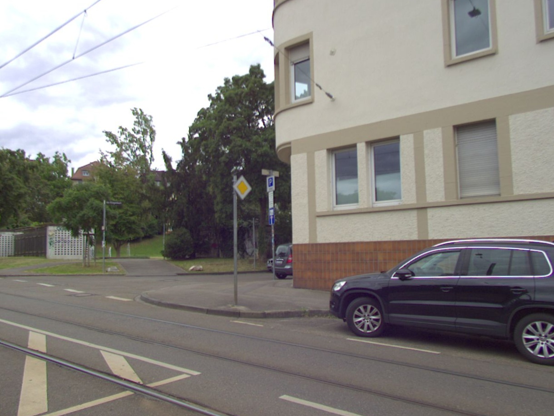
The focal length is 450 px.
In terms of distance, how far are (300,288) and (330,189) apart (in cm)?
288

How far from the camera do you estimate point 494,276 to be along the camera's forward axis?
6945 mm

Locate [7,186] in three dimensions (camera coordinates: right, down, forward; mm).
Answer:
(-18837, -1480, 30062)

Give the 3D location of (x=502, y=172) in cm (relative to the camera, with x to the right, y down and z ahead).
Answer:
(496, -75, 1063)

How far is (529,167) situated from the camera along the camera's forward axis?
1020 centimetres

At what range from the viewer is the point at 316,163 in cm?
1316

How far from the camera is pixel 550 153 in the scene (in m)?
10.0

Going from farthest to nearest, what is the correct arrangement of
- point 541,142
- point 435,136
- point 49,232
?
1. point 49,232
2. point 435,136
3. point 541,142

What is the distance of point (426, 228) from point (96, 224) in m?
19.8

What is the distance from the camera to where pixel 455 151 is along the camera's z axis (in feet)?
36.4

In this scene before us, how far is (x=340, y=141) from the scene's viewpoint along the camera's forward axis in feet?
42.0

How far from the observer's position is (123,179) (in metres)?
43.9

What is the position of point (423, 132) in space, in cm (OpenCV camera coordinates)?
(352, -176, 1150)

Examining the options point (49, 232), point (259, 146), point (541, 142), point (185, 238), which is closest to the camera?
point (541, 142)

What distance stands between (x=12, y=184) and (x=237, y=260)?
636 inches

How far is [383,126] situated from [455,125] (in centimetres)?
173

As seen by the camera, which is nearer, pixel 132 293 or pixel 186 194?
pixel 132 293

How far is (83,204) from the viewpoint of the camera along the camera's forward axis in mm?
24621

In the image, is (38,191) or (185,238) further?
(38,191)

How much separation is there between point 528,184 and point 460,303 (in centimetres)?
448

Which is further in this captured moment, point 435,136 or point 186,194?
point 186,194

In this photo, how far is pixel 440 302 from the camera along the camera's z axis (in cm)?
723

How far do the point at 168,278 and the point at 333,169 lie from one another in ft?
38.4
